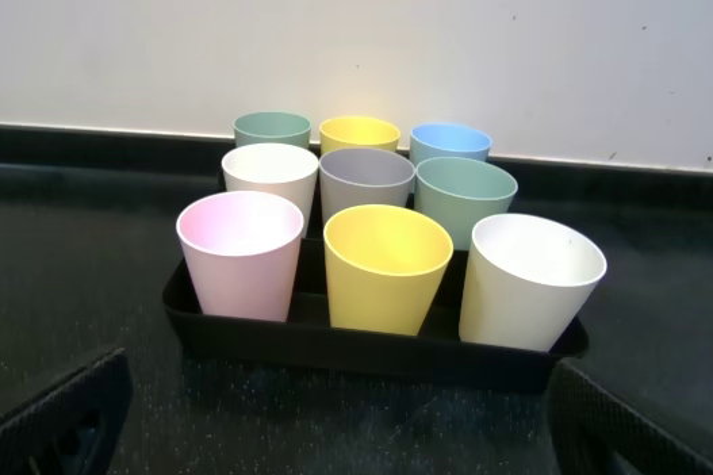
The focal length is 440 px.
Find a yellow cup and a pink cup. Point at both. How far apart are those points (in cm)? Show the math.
Yellow cup: at (388, 248), depth ≈ 30.3 cm
Pink cup: at (238, 225), depth ≈ 30.2 cm
Offset in the image plane ≈ 10.4 cm
Depth offset = 30.3 - 30.2 = 0.1 cm
Total distance = √(offset in the image plane² + depth offset²) = √(10.4² + 0.1²) = 10.4 cm
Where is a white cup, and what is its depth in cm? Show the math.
Location: (551, 271)
Edges: (525, 348), (543, 218)
Span in pixels = √((543 - 525)² + (348 - 218)²) = 131 px
Physical span ≈ 8.4 cm
Depth = focal length × physical span / span in pixels = 440 × 8.4 / 131 = 28.2 cm
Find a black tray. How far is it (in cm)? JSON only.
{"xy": [299, 343], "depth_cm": 27.0}
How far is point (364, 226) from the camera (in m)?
0.302
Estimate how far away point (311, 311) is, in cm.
33.2
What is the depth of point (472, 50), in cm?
43.0
